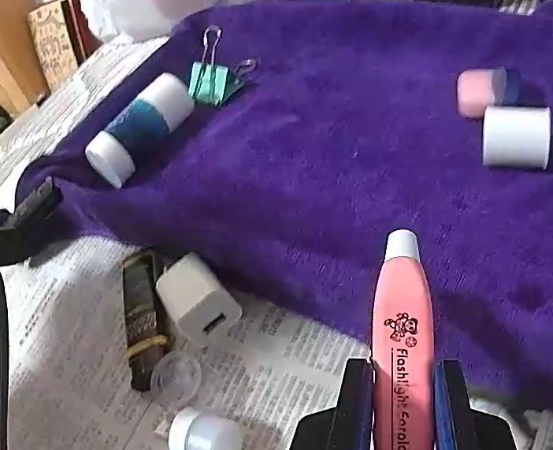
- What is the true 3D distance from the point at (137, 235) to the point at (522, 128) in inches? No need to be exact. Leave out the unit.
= 8
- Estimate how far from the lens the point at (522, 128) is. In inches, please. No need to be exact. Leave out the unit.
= 8
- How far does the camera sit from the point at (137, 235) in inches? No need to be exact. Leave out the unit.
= 10
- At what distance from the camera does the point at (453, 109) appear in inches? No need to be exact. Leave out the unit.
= 10
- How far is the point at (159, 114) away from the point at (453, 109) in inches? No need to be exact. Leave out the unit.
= 7
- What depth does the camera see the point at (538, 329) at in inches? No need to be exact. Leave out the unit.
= 5
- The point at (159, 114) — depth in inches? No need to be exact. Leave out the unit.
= 12
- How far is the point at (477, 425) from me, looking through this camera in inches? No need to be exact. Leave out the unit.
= 3
